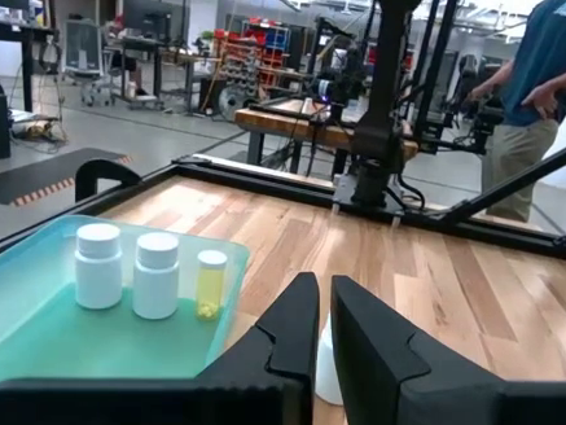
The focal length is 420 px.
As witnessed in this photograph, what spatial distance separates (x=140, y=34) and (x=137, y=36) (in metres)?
0.05

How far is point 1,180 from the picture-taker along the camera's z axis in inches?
114.59

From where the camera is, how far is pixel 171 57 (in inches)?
205.83

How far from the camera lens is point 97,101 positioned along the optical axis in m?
5.56

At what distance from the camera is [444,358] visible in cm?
6.4

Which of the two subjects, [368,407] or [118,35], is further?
[118,35]

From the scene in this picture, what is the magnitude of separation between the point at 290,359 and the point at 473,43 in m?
4.37

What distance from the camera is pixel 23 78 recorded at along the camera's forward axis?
382.8cm

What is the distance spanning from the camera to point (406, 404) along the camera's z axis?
2.43 inches

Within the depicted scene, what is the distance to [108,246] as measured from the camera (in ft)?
1.22

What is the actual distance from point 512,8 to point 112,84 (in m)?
4.61

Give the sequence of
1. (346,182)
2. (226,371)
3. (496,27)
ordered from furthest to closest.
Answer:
(496,27), (346,182), (226,371)

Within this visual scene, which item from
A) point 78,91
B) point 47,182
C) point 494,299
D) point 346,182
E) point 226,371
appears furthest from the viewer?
point 78,91

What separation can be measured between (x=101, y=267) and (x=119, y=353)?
77 mm

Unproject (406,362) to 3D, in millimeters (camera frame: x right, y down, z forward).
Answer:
(19, 23, 64)

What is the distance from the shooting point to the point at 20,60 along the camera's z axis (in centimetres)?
407.3

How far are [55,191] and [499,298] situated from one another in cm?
298.2

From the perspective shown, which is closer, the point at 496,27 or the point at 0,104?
the point at 0,104

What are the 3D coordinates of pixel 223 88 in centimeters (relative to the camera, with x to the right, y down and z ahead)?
(-75.0, -155.9, 535.3)

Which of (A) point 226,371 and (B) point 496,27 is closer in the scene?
(A) point 226,371

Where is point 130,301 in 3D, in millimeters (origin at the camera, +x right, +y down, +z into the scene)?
(-149, 87, 409)

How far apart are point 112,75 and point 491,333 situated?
232.12 inches

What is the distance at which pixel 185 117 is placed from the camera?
5.61 meters
